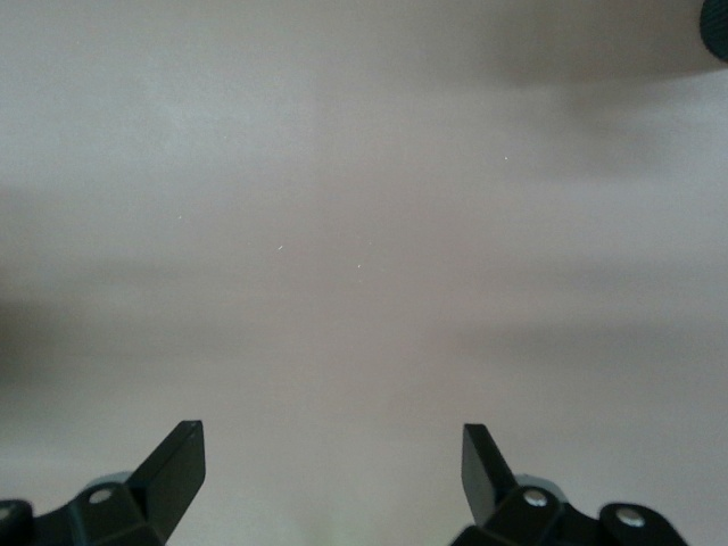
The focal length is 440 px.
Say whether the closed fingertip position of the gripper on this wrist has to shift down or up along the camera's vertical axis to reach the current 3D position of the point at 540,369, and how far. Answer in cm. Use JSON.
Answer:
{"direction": "down", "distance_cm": 5.9}

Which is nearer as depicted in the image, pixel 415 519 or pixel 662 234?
pixel 662 234

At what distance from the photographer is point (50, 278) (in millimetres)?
577

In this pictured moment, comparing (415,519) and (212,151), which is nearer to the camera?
(212,151)

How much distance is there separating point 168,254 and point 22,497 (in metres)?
0.472

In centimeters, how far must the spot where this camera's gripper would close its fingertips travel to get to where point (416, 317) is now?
39.1

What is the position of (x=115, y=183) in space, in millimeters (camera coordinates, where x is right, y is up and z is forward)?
(-310, 112, 539)

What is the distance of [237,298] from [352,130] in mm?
253

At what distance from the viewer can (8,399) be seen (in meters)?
0.628

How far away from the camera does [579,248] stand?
511 mm

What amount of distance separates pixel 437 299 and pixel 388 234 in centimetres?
10.0

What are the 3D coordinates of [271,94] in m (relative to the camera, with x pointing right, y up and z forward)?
(-0.109, 0.205, 0.500)

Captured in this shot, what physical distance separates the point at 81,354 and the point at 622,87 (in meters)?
0.748

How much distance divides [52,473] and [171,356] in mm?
287

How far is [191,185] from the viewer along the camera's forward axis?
0.532 m

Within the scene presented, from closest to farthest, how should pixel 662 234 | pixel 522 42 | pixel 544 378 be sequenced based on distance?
pixel 522 42 → pixel 662 234 → pixel 544 378

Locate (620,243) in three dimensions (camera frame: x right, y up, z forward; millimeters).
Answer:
(294, 36, 506)

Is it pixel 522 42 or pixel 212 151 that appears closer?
pixel 522 42

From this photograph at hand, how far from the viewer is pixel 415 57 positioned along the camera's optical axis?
18.82 inches

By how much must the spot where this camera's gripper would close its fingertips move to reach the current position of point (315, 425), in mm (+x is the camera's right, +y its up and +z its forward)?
(-59, -145, 432)

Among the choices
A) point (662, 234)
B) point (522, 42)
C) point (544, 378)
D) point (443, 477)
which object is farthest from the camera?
point (443, 477)

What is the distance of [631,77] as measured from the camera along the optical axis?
465 millimetres

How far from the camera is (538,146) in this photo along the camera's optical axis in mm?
489

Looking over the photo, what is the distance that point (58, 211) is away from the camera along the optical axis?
21.81 inches

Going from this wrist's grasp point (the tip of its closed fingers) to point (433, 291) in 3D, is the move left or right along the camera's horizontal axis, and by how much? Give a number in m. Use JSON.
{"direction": "right", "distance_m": 0.092}

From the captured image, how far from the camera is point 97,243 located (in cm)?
56.0

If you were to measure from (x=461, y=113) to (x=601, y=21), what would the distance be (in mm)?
167
